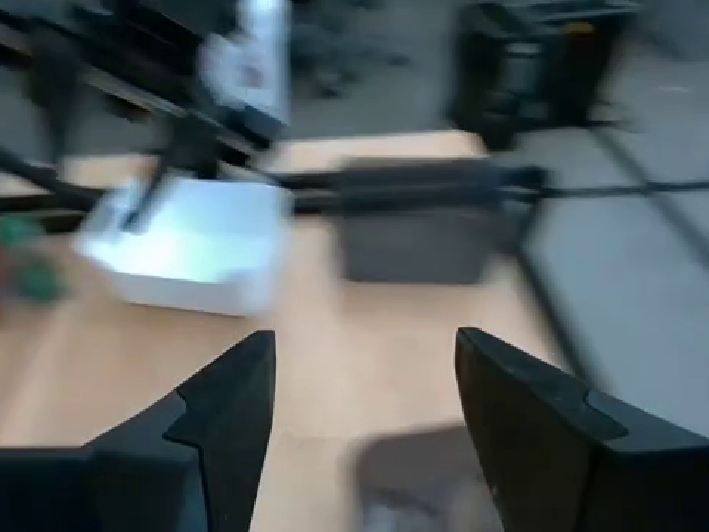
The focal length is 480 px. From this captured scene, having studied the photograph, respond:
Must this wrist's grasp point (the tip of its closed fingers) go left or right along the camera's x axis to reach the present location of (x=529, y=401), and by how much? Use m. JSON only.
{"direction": "right", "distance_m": 0.025}

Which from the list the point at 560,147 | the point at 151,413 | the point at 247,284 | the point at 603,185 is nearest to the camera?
the point at 151,413

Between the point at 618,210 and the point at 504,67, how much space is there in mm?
739

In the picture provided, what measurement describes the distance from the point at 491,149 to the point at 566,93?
46.9cm

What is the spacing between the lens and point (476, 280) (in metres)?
0.537

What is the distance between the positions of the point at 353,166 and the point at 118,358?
333 millimetres

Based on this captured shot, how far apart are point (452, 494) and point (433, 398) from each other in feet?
0.395

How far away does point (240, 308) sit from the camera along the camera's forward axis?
49.9cm

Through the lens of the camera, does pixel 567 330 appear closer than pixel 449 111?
Yes

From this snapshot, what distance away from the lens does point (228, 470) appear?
7.0 centimetres

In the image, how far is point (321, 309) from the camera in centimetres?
51.9

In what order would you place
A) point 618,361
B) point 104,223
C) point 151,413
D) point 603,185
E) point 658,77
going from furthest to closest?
1. point 658,77
2. point 603,185
3. point 618,361
4. point 104,223
5. point 151,413

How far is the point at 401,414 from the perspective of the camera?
1.423ft

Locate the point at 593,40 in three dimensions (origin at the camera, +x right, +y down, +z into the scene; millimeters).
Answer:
(1073, -1018, 2233)

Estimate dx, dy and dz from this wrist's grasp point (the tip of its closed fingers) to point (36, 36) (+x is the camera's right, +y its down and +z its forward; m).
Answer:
(-0.159, -0.132, 0.113)

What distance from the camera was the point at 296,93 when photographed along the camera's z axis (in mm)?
2707

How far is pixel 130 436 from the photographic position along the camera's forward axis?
0.059 metres

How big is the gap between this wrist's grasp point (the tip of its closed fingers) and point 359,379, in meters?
0.361

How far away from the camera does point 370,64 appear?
117.90 inches

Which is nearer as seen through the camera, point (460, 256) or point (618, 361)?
point (460, 256)

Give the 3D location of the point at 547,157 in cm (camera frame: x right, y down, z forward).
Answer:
(88.3, -50.0, 227.1)

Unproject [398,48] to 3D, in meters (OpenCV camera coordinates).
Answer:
(0.282, -1.437, 3.177)

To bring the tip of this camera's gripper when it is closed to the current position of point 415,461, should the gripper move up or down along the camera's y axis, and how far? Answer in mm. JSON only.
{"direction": "down", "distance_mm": 115}

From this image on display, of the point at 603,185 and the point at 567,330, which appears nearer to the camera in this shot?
the point at 567,330

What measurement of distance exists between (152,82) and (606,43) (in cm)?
253.0

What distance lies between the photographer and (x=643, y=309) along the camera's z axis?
1621 mm

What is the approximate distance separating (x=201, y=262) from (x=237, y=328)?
11.6 centimetres
